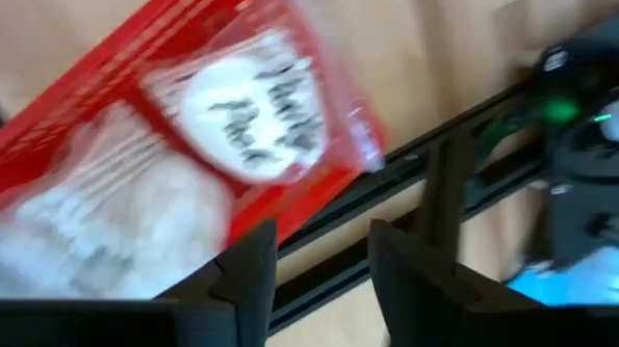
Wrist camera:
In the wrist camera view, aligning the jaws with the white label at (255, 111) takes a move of 2.7 cm left and 3.0 cm up.
